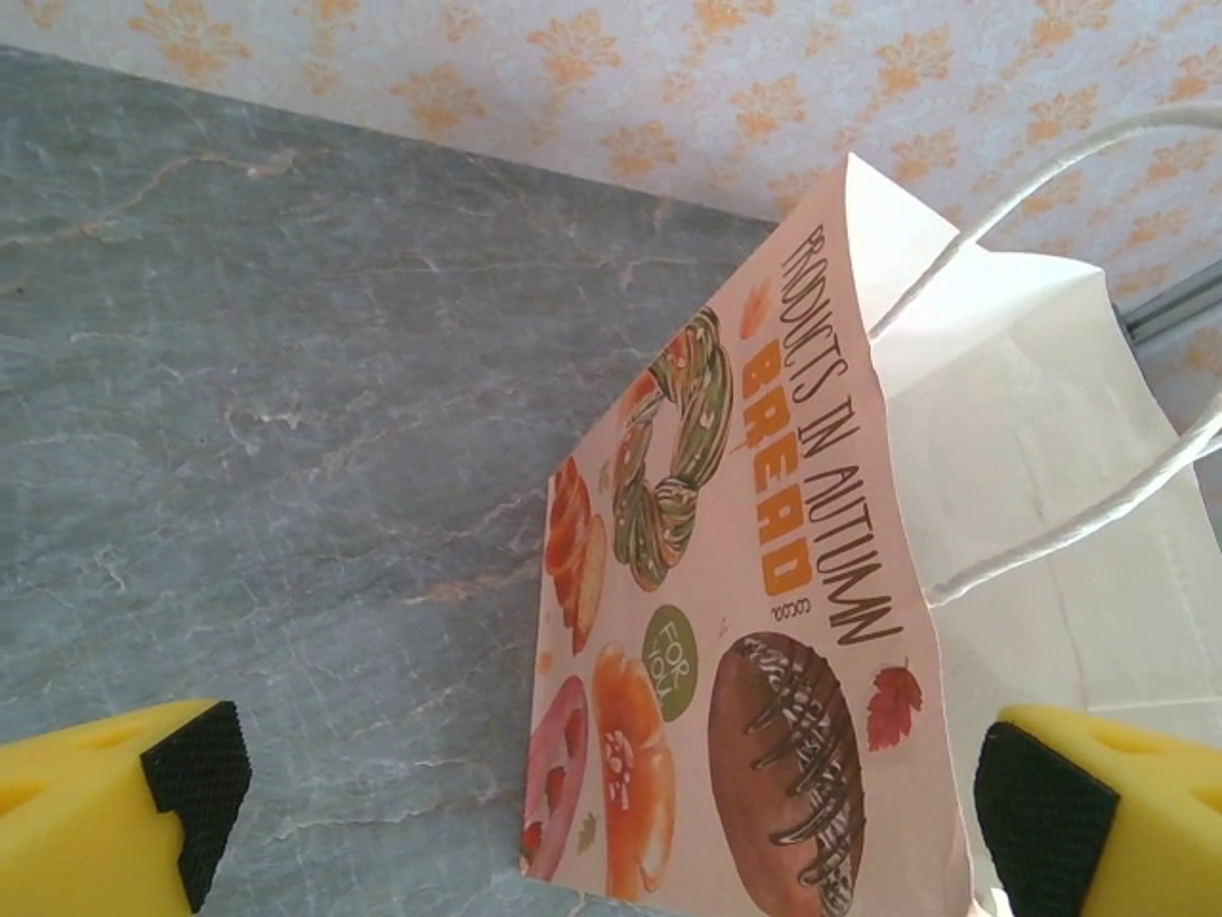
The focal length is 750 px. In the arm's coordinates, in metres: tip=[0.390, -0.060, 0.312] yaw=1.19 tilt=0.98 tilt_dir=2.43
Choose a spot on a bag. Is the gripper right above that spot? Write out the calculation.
Bag: pixel (745, 746)
Where the gripper would land: (334, 798)
Error right in the picture ≈ 0.088 m
Error up in the picture ≈ 0.009 m
Picture right, in the arm's axes = (cos(yaw), sin(yaw)) = (cos(1.19), sin(1.19)) = (0.372, 0.928)
Picture up, in the arm's axes = (-sin(yaw), cos(yaw)) = (-0.928, 0.372)
Move = error right · picture right + error up · picture up = 0.088 · (0.372, 0.928) + 0.009 · (-0.928, 0.372) = (0.024, 0.085) m
Target = tip + move = (0.390, -0.060) + (0.024, 0.085) = (0.414, 0.025) m
Length of the move = √(0.024² + 0.085²) = 0.088 m
Lined up (within 0.02 m)? 0.088 ≥ 0.02, so no
